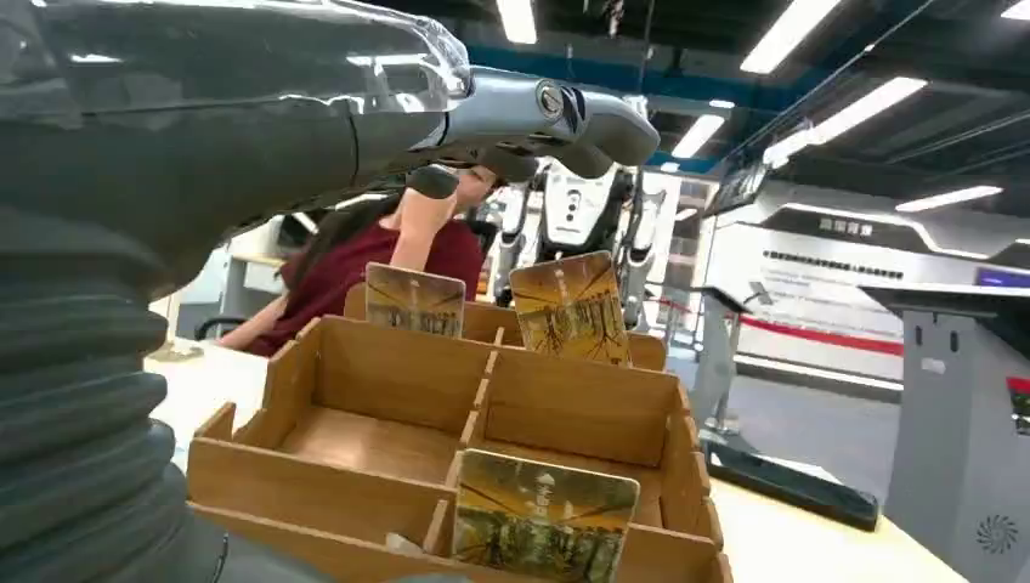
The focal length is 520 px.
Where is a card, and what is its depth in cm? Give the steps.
Pixel: (543, 516)
Endpoints: (456, 504), (623, 536)
Apparent size = √((623 - 456)² + (536 - 504)²) = 170 px
Physical size ≈ 5.3 cm
Depth = focal length × physical size / apparent size = 520 × 5.3 / 170 = 16.2 cm
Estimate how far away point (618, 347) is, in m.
0.26
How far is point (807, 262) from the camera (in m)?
4.33
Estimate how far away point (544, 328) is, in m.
0.27
